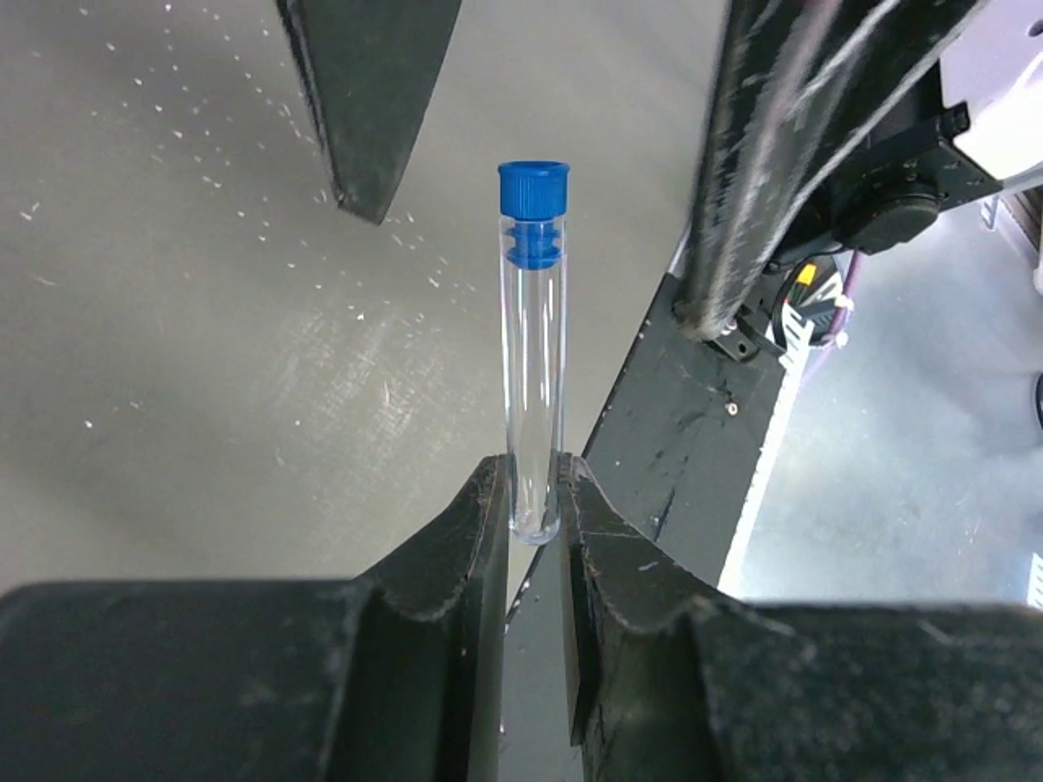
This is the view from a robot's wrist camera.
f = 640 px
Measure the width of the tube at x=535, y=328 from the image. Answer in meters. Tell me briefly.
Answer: From the image, the width of the tube at x=535, y=328 is estimated at 0.013 meters.
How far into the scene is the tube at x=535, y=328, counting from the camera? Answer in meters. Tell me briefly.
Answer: The range from the camera to the tube at x=535, y=328 is 0.125 meters.
